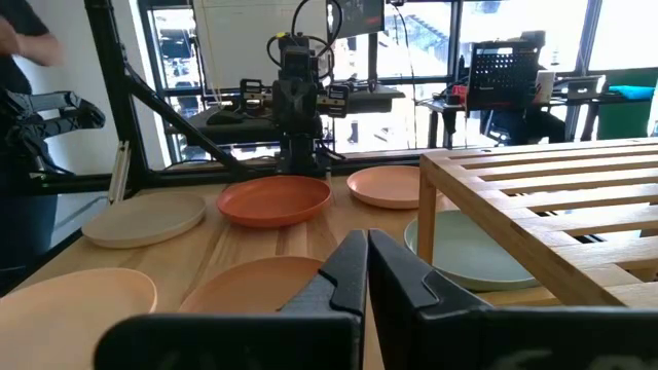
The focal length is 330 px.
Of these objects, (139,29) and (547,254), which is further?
(139,29)

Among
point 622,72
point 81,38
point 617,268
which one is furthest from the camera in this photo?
point 622,72

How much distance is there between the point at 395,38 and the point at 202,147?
312.7 centimetres

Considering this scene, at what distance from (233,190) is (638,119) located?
12.054ft

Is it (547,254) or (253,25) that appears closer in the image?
(547,254)

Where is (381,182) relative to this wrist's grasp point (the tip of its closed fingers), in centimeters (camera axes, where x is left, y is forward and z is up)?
(-9.0, 60.3, 2.5)

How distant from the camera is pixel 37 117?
710 millimetres

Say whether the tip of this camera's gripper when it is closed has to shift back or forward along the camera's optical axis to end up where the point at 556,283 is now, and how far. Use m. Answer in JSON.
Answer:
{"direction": "forward", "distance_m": 0.028}

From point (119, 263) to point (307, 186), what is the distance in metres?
0.333

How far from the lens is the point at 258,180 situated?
68.2 cm

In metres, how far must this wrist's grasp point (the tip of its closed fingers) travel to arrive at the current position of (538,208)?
0.122

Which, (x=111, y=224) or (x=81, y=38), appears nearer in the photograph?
(x=111, y=224)

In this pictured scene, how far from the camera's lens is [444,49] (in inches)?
133.52

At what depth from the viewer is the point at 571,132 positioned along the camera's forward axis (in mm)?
3042

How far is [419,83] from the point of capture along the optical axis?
11.483 feet

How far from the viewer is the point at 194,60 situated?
10.609 feet

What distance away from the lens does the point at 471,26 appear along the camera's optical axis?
3315mm

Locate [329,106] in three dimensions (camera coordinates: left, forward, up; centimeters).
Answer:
(0.9, 58.4, 13.9)

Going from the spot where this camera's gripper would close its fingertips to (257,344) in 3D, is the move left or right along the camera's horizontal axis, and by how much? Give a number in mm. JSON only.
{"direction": "left", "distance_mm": 19}

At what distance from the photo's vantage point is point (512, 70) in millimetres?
2293

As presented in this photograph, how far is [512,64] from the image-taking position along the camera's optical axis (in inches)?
89.57

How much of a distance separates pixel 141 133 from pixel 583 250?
795mm

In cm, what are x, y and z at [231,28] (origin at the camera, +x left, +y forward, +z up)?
(81.9, 263.8, 125.3)

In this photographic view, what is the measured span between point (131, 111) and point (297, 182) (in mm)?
377

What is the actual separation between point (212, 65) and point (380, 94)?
2.156 m

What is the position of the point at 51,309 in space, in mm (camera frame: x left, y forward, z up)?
(312, 363, -137)

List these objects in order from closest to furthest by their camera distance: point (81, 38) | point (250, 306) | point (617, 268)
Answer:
1. point (617, 268)
2. point (250, 306)
3. point (81, 38)
